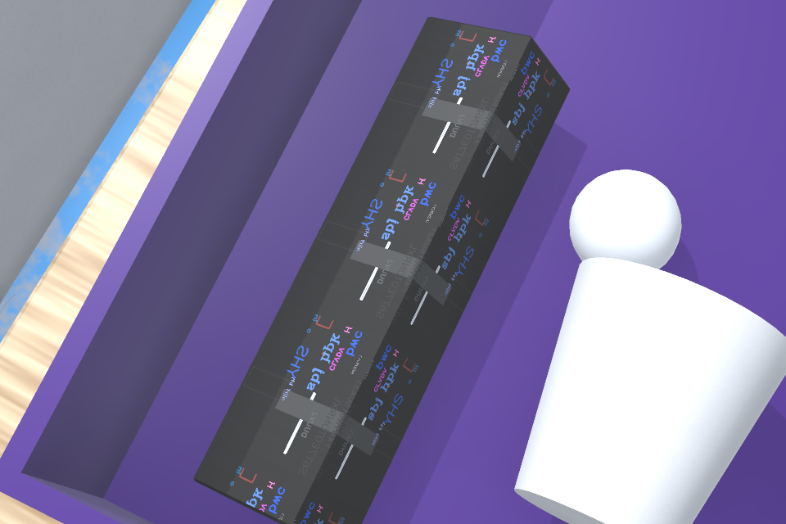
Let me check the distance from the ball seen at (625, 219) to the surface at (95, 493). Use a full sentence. The 3D distance between the ball seen at (625, 219) and the surface at (95, 493) comes to 20.7 centimetres.
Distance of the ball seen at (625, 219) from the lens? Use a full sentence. The ball seen at (625, 219) is at a depth of 50.6 centimetres.
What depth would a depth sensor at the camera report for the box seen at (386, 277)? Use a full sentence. The distance from the camera to the box seen at (386, 277) is 49.2 centimetres.
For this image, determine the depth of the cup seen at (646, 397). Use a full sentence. The image puts the cup seen at (646, 397) at a depth of 45.9 centimetres.
